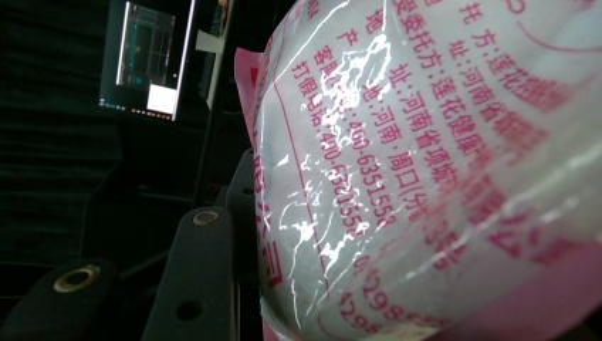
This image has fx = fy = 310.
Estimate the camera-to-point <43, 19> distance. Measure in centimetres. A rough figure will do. ~161 cm
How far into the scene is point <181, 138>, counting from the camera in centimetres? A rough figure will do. ~177 cm
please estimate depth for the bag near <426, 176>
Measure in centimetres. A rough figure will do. ~7 cm
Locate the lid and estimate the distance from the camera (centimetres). can't see any lid
